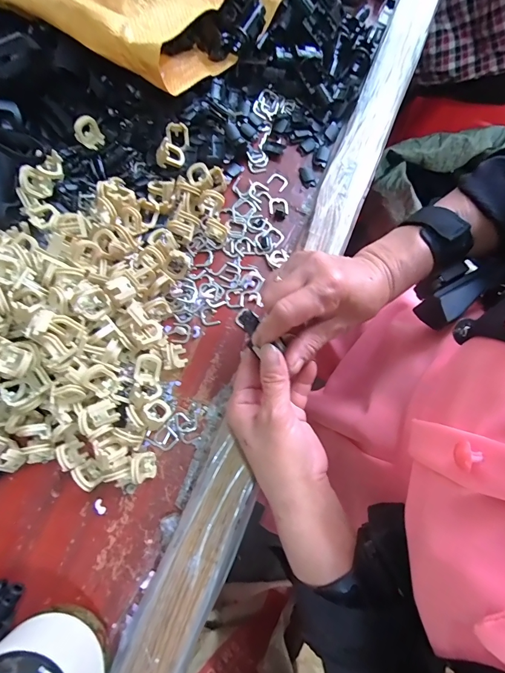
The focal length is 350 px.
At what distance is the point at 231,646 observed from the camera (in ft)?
2.208

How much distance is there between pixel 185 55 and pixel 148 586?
0.489m

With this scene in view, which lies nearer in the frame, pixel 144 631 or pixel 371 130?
pixel 144 631

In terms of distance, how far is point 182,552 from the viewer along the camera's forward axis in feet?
0.898

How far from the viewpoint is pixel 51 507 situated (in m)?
0.291

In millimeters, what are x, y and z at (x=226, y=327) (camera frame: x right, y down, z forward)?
(-25, -9, 329)

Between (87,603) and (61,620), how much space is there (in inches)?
1.28

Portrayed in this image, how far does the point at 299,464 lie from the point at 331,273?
0.128m

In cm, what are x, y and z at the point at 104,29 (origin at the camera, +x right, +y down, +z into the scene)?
(-12.4, -25.9, 29.4)

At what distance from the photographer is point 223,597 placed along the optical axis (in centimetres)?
75.2

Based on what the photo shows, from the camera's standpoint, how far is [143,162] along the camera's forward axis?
350 millimetres

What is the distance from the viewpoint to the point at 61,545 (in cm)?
28.6

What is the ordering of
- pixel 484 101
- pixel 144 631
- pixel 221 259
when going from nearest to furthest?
pixel 144 631, pixel 221 259, pixel 484 101

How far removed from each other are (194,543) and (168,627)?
0.059m

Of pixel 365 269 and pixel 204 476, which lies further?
pixel 204 476

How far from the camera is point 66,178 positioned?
1.096 feet

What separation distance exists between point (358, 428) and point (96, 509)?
23.3 centimetres

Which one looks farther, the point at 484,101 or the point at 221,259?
the point at 484,101

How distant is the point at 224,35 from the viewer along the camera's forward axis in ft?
1.128

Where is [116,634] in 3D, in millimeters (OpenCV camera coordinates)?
(-106, 232, 270)

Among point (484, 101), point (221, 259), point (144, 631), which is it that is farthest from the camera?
point (484, 101)

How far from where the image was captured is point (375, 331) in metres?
0.403

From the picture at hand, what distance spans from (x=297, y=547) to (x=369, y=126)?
0.392 metres
